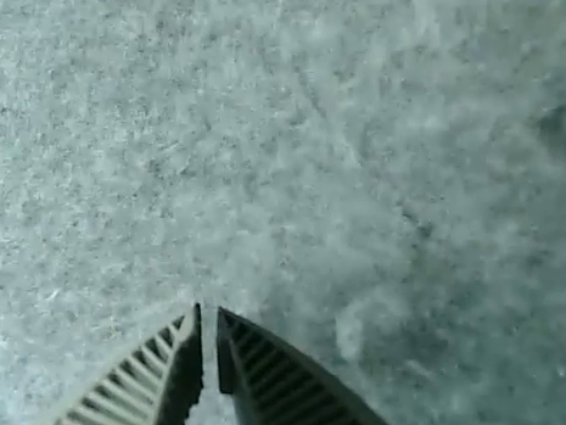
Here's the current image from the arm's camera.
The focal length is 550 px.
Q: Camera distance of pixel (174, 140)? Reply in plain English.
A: Somewhere near 0.169 m.
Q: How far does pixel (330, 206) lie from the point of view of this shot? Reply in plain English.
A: Estimated at 0.154 m.
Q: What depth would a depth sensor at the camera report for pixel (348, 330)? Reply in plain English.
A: It's 0.144 m away.
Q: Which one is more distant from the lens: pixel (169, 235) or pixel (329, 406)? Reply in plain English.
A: pixel (169, 235)
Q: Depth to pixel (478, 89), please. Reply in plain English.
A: The depth is 0.156 m.
